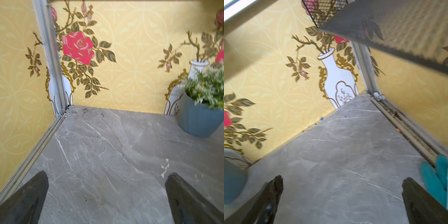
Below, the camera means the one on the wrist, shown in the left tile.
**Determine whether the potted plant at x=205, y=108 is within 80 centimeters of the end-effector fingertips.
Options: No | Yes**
Yes

